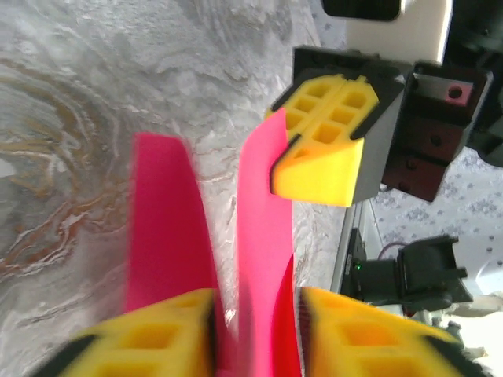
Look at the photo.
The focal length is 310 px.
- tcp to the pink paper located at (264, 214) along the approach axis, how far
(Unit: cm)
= 3.7
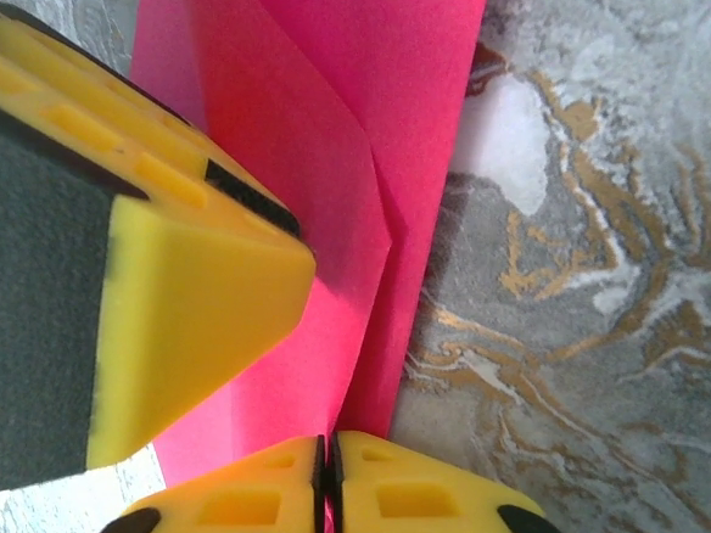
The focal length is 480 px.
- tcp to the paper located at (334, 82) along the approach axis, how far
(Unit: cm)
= 2.6
